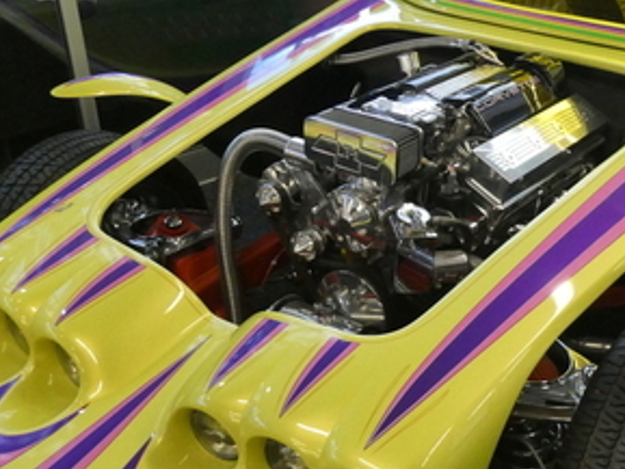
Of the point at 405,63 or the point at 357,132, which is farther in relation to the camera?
the point at 405,63

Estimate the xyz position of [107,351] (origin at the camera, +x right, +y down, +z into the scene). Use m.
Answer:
(-0.39, 0.22, 1.87)

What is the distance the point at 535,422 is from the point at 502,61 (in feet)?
3.47

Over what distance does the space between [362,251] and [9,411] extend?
2.44 feet

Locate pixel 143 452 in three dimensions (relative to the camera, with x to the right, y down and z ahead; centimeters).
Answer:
(-29, 39, 172)

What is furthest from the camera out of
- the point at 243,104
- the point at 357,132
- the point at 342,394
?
the point at 243,104

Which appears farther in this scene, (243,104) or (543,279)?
(243,104)

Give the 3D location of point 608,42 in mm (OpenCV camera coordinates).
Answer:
(732, -478, 2300)

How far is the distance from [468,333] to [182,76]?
8.89 feet

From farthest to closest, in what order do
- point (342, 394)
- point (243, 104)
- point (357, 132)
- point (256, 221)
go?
point (256, 221), point (243, 104), point (357, 132), point (342, 394)

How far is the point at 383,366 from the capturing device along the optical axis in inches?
60.6

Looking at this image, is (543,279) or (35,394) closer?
(543,279)

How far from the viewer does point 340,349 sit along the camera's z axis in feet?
5.23

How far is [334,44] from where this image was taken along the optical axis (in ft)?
8.49

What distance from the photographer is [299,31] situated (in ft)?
9.04

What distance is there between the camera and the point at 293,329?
166 centimetres

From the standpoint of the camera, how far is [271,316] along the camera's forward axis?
5.62 feet

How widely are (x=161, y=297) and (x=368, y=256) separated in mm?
420

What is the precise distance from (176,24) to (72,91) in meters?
1.33

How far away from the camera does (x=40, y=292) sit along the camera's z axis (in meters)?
1.95

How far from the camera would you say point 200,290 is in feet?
7.46

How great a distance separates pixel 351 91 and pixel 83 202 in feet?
3.07

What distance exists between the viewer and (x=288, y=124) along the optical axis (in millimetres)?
2670
